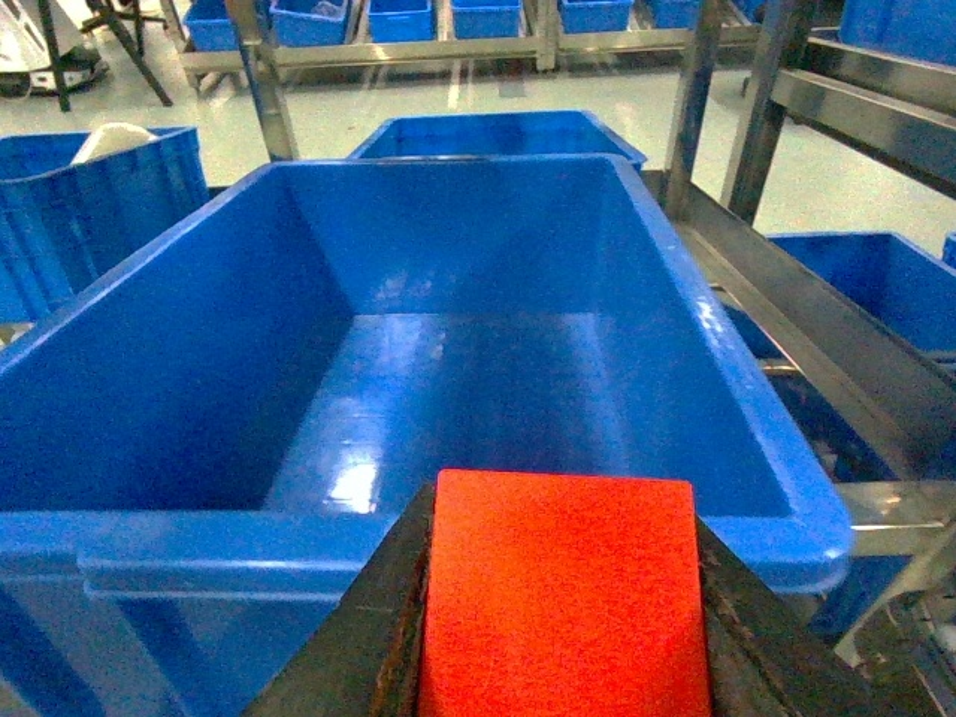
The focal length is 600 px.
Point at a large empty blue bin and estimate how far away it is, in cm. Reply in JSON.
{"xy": [448, 383], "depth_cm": 56.2}
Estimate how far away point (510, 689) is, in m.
0.070
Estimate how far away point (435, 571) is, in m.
0.076
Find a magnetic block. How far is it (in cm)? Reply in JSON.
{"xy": [559, 589], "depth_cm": 7.5}
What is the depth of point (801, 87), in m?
0.811
